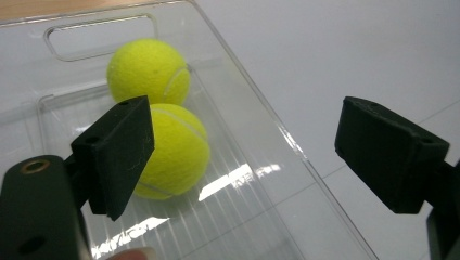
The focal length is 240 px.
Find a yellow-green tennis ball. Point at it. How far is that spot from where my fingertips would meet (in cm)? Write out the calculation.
Where the fingertips would meet: pixel (240, 119), depth ≈ 10.8 cm
Yellow-green tennis ball: pixel (148, 72), depth ≈ 17.1 cm
Forward = object depth - fingertip depth = 17.1 - 10.8 = 6.3 cm
Right of the fingertips ≈ -6.4 cm
Down from the fingertips ≈ -3.8 cm
Straight-line distance = √(forward² + right² + down²) = √(6.3² + (-6.4)² + (-3.8)²) = 9.8 cm
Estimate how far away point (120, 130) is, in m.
0.08
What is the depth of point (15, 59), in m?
0.23
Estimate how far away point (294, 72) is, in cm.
29.0
